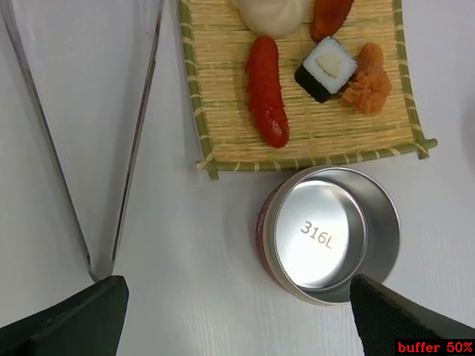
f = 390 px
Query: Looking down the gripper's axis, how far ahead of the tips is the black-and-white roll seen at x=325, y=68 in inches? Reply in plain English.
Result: Moving straight along its axis, the tool tip reaches the level of the black-and-white roll seen at x=325, y=68 after 10 inches.
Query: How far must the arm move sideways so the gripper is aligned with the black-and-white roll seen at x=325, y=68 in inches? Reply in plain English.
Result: The horizontal offset in the image from the tool tip to the black-and-white roll seen at x=325, y=68 is 3 inches right.
